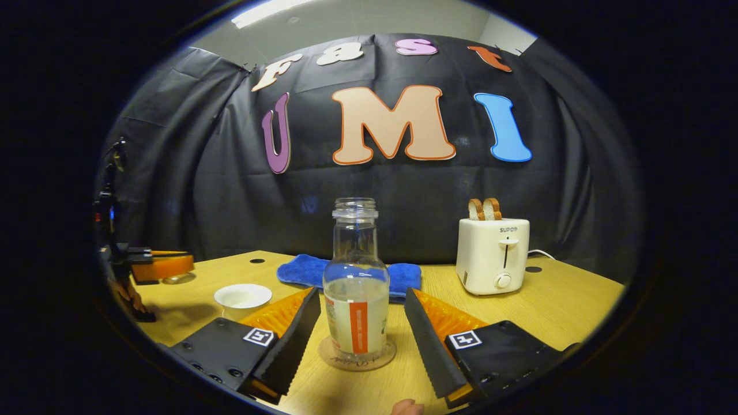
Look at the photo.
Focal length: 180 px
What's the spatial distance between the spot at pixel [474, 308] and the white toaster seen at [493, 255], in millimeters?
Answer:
120
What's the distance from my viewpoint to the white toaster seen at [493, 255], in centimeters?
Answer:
26.0
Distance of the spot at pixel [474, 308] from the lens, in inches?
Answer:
9.2
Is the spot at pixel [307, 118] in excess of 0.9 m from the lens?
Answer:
nope
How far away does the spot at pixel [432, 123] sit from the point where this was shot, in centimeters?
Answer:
40.8
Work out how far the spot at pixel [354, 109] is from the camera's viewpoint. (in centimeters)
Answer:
43.6
